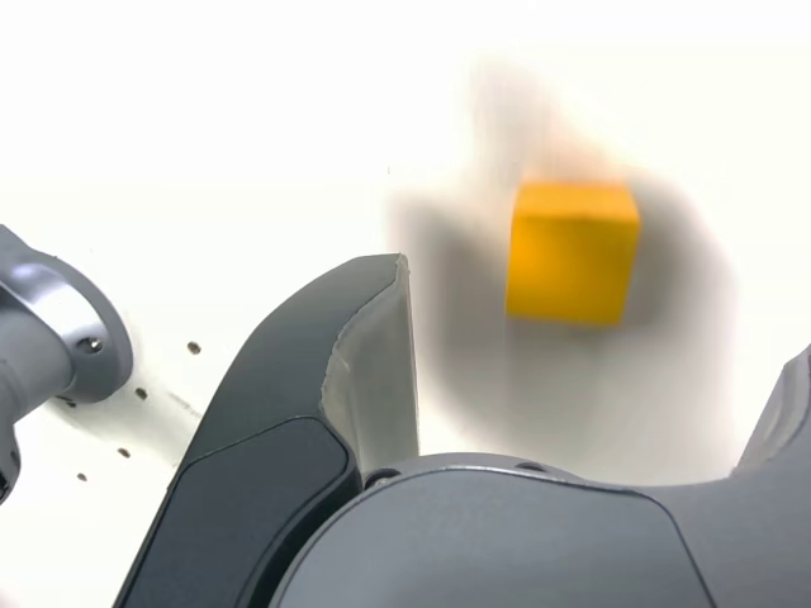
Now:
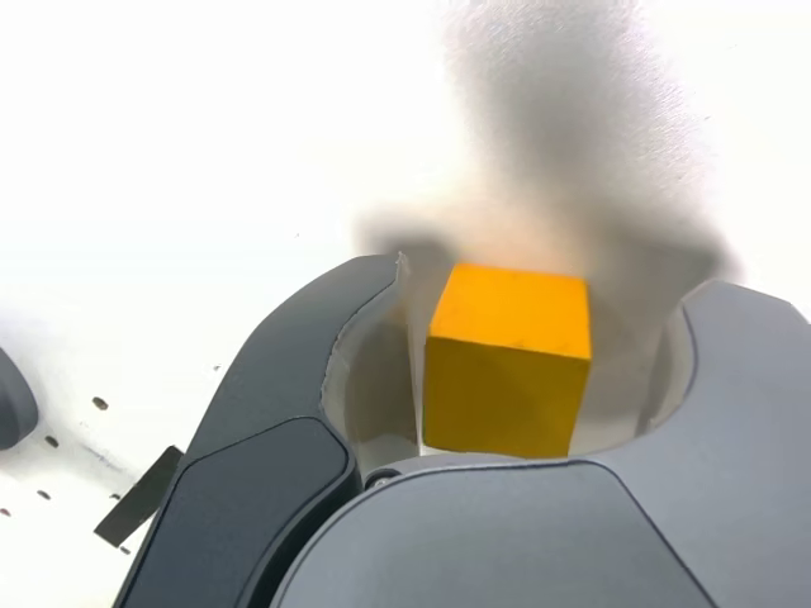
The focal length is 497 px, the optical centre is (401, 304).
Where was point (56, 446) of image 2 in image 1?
[144, 398]
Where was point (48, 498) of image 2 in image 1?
[128, 456]
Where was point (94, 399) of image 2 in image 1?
[189, 344]
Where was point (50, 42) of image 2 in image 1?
[202, 23]
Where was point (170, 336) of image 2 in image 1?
[268, 273]
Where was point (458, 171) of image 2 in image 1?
[525, 103]
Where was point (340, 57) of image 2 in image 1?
[436, 19]
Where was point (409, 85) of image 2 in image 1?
[489, 37]
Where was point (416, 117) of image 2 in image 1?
[493, 62]
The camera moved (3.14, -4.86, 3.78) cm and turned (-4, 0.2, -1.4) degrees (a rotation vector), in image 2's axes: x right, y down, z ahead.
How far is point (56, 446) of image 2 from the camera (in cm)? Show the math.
Same point in image 1: (144, 398)
Lens distortion: small
Without the rotation = (144, 398) rotated by (4, -0.2, 1.4) degrees = (143, 356)
Parallax in y = 356 − 446 = -90 px
Pixels from centre = 356 − 304 = 52 px
Depth = (focal length × move down − pixels from centre × move ahead) / parallax = (497 × (-4.86) − 52 × 3.78) / (-90) = (-2415.42 − 196.56) / (-90) = -2611.98 / (-90) = 29.0 cm
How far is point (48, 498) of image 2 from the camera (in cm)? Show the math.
Same point in image 1: (128, 456)
Lens distortion: small
Without the rotation = (128, 456) rotated by (4, -0.2, 1.4) degrees = (128, 412)
Parallax in y = 412 − 498 = -86 px
Pixels from centre = 412 − 304 = 108 px
Depth = (focal length × move down − pixels from centre × move ahead) / parallax = (497 × (-4.86) − 108 × 3.78) / (-86) = (-2415.42 − 408.24) / (-86) = -2823.66 / (-86) = 32.8 cm
